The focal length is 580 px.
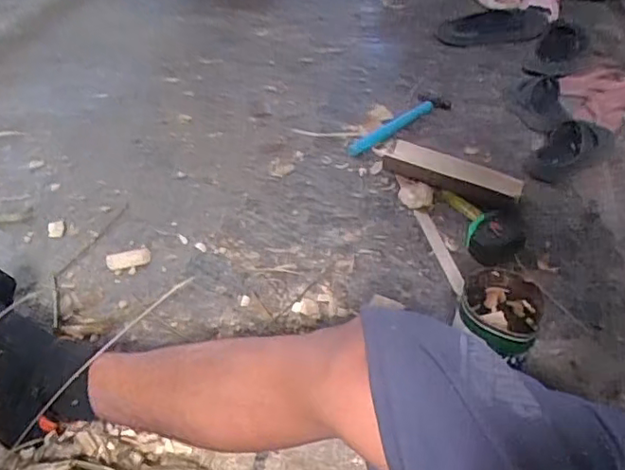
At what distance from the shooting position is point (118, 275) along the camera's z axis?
82.5 centimetres

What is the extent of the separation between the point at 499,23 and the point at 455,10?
10.9cm

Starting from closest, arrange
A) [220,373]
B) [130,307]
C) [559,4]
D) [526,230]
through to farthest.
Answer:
[220,373], [130,307], [526,230], [559,4]

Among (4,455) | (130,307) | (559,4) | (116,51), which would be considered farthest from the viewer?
(559,4)

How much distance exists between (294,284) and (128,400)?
301 mm

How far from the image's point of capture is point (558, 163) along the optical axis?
3.317ft

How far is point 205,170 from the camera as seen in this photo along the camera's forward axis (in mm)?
986

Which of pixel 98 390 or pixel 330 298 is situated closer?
pixel 98 390

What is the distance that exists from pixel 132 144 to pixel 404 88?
1.843 feet

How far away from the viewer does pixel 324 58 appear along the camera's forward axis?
126.7 centimetres

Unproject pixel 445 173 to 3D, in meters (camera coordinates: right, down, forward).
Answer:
(0.219, -0.100, 0.957)

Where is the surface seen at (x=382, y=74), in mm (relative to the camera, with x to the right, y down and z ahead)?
(148, -341, 1238)

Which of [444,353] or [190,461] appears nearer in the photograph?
[444,353]

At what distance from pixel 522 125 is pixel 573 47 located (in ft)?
1.04

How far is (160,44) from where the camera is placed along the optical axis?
4.137 feet

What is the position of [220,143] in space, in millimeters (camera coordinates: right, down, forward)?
(-165, -163, 1040)

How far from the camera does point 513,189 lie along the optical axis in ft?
3.13

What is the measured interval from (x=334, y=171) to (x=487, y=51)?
53.1cm

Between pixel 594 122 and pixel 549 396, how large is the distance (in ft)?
2.53

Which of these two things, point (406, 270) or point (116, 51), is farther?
point (116, 51)

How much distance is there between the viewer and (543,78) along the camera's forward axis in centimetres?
114.1

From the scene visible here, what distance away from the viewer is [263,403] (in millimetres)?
526

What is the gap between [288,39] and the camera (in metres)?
1.30
